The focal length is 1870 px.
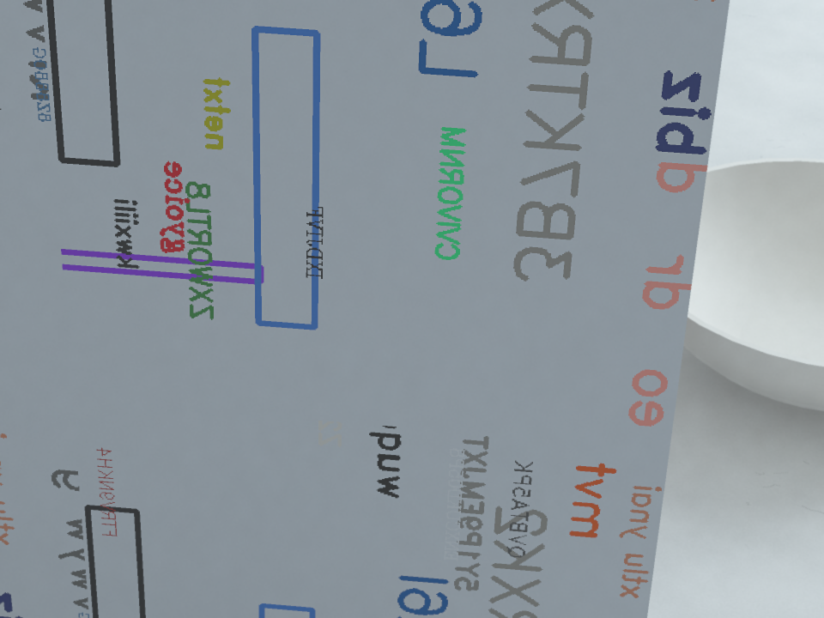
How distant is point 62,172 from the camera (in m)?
0.47

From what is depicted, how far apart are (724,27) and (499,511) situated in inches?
6.01

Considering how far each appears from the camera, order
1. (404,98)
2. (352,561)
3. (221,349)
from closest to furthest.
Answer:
(404,98) → (221,349) → (352,561)

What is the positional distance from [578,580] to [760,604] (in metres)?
0.16

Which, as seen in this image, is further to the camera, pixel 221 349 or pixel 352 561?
pixel 352 561

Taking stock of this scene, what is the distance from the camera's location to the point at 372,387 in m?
0.49

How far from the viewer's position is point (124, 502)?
522 millimetres

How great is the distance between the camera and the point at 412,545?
20.51 inches

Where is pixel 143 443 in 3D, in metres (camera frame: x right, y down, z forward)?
(-0.073, 0.037, 0.510)

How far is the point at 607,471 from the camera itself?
19.75 inches

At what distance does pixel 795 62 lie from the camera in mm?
1048

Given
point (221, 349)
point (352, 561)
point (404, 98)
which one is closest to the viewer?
point (404, 98)

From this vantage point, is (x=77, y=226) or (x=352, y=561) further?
(x=352, y=561)

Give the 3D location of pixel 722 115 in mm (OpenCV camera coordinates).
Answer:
(164, -102, 987)

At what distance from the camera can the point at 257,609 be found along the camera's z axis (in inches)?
21.21

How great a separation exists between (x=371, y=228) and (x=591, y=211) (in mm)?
55

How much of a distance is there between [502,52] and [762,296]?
41.1cm

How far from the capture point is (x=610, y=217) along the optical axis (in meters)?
0.46

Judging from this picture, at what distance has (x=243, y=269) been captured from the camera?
47.8cm

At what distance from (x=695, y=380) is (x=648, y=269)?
0.32 meters

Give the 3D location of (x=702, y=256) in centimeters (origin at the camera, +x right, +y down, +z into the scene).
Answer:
(12.8, -2.3, 82.4)

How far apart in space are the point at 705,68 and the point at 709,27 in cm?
1.0
